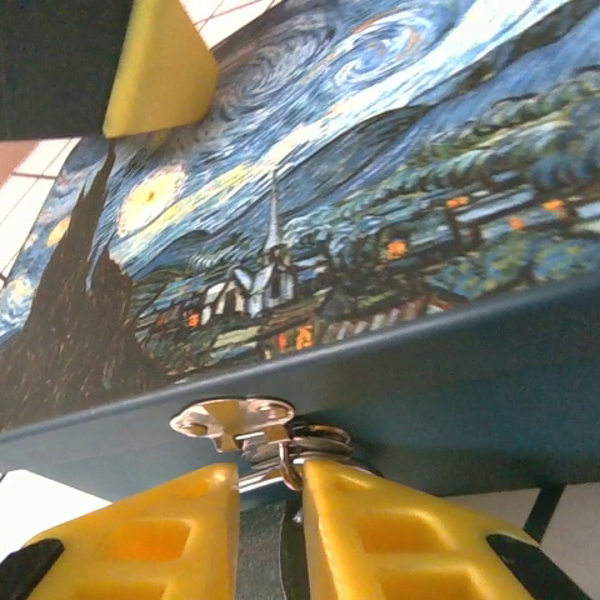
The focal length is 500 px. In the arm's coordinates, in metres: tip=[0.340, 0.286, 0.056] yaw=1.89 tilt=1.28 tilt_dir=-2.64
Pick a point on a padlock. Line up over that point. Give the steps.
Padlock: at (284, 470)
Spot straight below the gripper: (269, 487)
Offset right in the image ≈ 0.005 m
Offset up in the image ≈ 0.002 m
Image right, in the arm's axes = (cos(yaw), sin(yaw)) = (cos(1.89), sin(1.89)) = (-0.314, 0.949)
Image up, in the arm's axes = (-sin(yaw), cos(yaw)) = (-0.949, -0.314)
Move = offset right × image right + offset up × image up = 0.005 × (-0.314, 0.949) + 0.002 × (-0.949, -0.314) = (-0.003, 0.004) m
Goal = tip + move = (0.340, 0.286) + (-0.003, 0.004) = (0.337, 0.290) m
Distance to move = √((-0.003)² + 0.004²) = 0.005 m
Lined up before moving (within 0.02 m)? 0.005 < 0.02, so yes
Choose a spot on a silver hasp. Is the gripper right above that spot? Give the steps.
Silver hasp: at (235, 419)
Spot straight below the gripper: (269, 487)
Offset right in the image ≈ 0.005 m, after correcting for the viewing angle (in raw pixels, the point is left of the landing spot)
Offset up in the image ≈ 0.003 m
Image right, in the arm's axes = (cos(yaw), sin(yaw)) = (cos(1.89), sin(1.89)) = (-0.314, 0.949)
Image up, in the arm's axes = (-sin(yaw), cos(yaw)) = (-0.949, -0.314)
Move = offset right × image right + offset up × image up = 0.005 × (-0.314, 0.949) + 0.003 × (-0.949, -0.314) = (-0.004, 0.004) m
Goal = tip + move = (0.340, 0.286) + (-0.004, 0.004) = (0.336, 0.290) m
Distance to move = √((-0.004)² + 0.004²) = 0.006 m
Lined up (within 0.02 m)? 0.006 < 0.02, so yes
